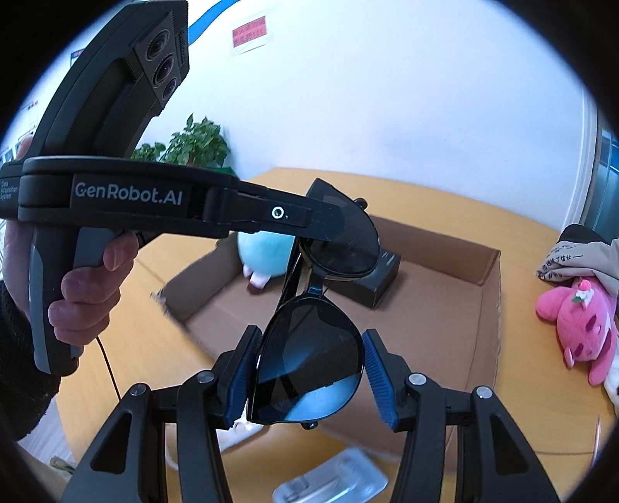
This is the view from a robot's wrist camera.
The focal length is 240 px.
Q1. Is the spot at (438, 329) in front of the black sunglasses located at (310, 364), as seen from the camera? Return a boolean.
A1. False

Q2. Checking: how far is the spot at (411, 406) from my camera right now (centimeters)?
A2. It's roughly 6.4 centimeters from the lens.

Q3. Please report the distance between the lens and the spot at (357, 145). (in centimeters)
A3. About 82.1 centimeters.

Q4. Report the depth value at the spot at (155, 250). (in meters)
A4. Close to 0.562 meters.

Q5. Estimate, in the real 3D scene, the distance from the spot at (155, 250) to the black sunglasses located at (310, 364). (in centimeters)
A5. It comes to 64.1 centimeters.

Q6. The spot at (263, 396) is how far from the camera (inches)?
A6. Depth: 3.6 inches.

